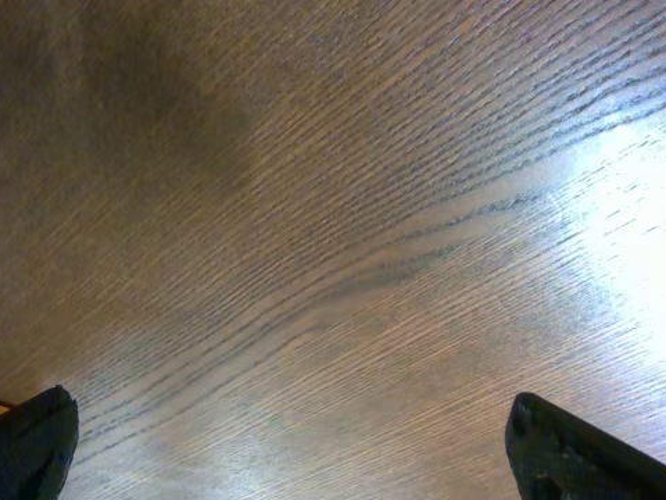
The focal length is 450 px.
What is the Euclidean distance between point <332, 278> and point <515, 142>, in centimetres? Approx. 8.4 centimetres.
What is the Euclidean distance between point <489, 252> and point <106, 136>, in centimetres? Approx. 15.2 centimetres.
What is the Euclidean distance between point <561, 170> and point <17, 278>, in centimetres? Approx. 22.5 centimetres.
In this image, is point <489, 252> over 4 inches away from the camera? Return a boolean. True
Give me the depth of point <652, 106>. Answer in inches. Approx. 6.2 inches.
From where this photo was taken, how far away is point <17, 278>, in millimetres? Approx. 187 millimetres.
